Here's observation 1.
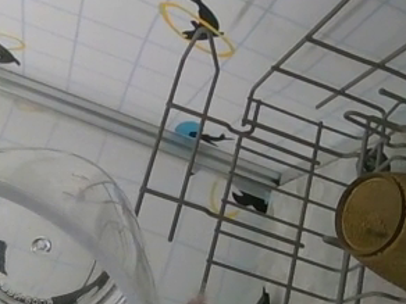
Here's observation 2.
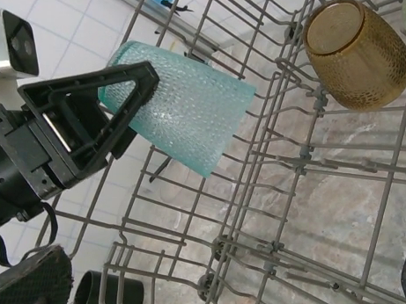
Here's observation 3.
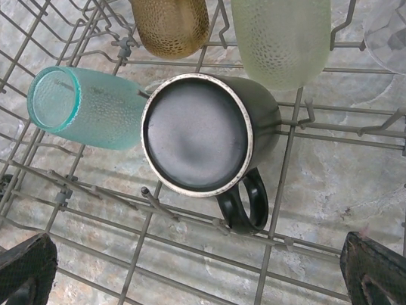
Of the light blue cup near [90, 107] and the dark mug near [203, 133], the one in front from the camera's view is the dark mug.
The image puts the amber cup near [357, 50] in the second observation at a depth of 24 centimeters.
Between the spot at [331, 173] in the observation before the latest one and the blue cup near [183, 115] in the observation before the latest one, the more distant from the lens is the spot at [331, 173] in the observation before the latest one.
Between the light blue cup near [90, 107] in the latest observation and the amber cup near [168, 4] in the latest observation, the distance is 10 centimeters.
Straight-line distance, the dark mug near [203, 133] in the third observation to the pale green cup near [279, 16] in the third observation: 9 centimeters.
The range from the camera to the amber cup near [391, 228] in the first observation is 30 centimeters.
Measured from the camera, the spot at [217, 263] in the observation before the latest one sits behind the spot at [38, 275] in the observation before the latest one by 39 centimeters.
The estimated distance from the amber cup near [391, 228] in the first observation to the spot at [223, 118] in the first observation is 52 centimeters.
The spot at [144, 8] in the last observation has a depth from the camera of 24 centimeters.
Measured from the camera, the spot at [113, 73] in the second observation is 22 centimeters away.
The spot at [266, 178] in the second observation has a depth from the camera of 47 centimeters.
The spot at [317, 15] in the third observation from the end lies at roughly 53 centimeters from the camera.
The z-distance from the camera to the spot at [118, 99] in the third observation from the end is 85 centimeters.
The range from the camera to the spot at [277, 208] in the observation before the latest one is 43 centimeters.
